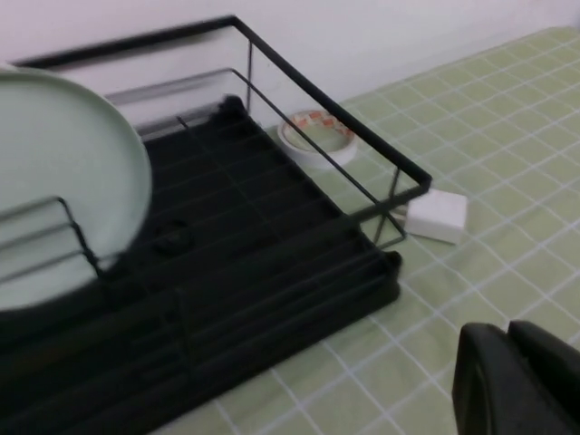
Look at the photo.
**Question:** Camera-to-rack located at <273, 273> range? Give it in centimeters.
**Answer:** 50.6

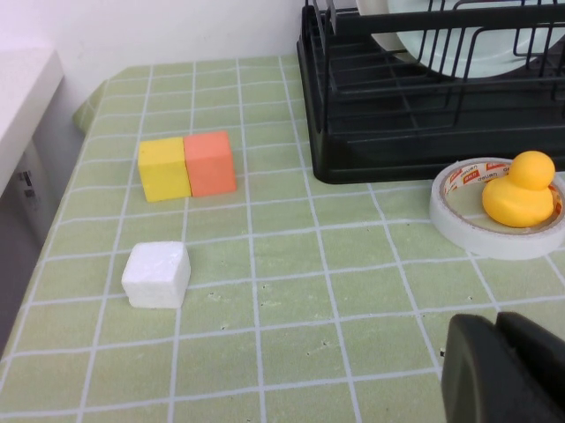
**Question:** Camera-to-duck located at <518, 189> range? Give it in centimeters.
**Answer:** 38.6

